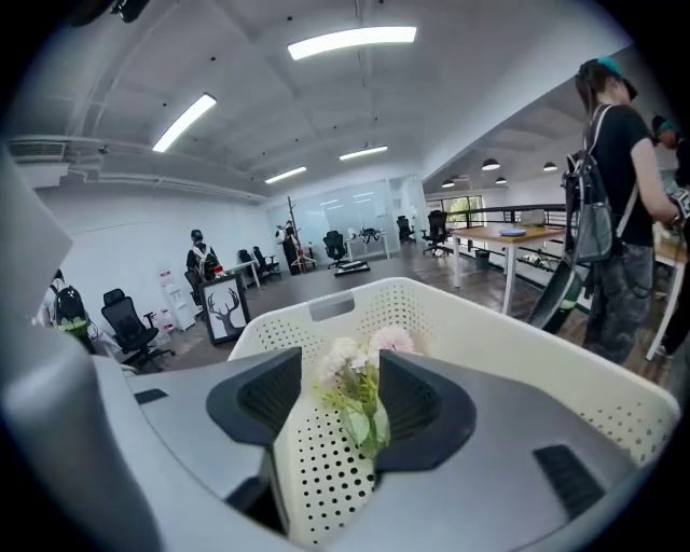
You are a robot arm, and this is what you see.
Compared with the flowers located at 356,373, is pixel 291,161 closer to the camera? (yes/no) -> no
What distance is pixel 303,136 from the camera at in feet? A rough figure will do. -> 11 feet
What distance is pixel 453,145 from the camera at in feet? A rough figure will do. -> 8 feet
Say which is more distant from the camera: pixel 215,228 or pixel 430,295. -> pixel 215,228
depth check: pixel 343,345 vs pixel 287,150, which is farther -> pixel 287,150
